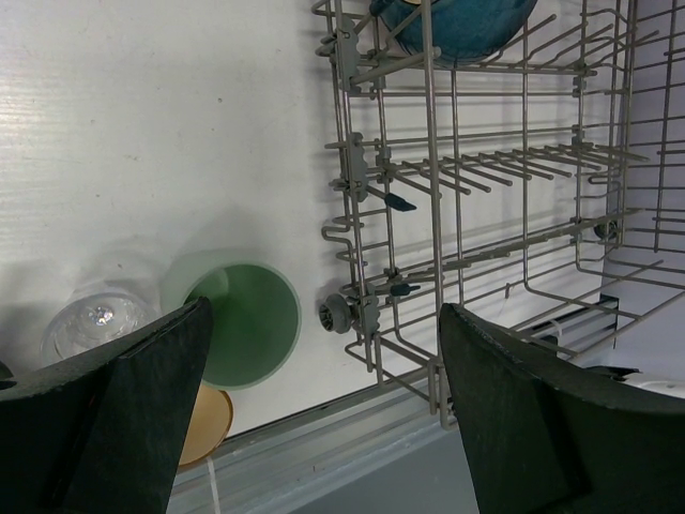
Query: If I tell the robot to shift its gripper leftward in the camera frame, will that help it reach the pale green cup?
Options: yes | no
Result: yes
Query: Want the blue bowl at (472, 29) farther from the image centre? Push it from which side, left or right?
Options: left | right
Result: left
